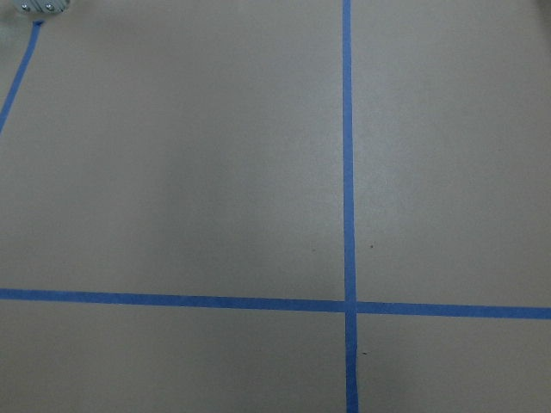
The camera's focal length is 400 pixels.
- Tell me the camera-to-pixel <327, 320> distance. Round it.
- 35 cm
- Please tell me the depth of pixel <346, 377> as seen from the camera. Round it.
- 33 cm
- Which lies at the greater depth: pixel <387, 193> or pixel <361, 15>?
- pixel <361, 15>
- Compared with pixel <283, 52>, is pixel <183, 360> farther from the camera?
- no
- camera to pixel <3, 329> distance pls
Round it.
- 36 cm
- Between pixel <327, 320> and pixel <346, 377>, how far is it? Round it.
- 5 cm
